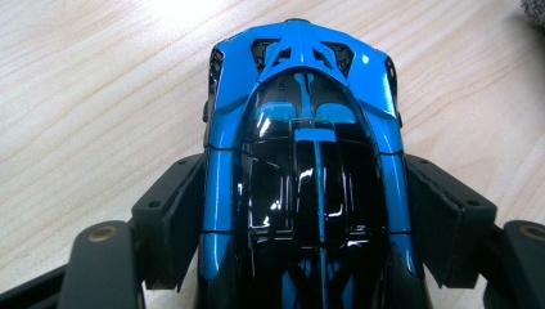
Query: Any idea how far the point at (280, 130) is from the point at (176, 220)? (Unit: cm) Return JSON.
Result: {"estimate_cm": 3.7}
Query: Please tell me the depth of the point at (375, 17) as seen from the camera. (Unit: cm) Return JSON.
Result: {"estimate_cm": 14.1}
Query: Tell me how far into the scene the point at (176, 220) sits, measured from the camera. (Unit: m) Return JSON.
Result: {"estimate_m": 0.068}
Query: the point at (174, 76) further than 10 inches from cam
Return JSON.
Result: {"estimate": false}
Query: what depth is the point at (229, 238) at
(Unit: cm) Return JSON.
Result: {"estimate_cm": 7.5}
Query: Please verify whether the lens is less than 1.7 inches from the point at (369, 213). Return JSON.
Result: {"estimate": false}
